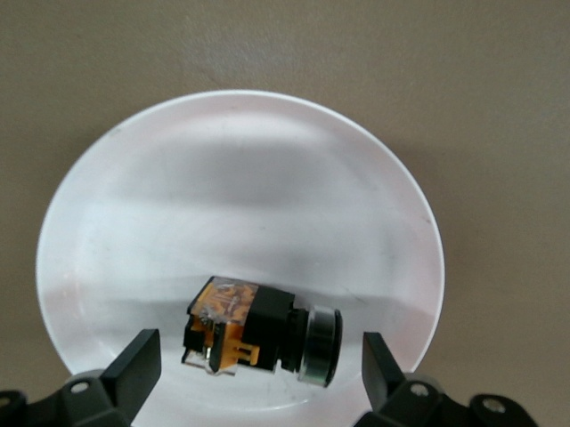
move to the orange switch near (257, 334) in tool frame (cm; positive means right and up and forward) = -0.1, +1.3, -2.0
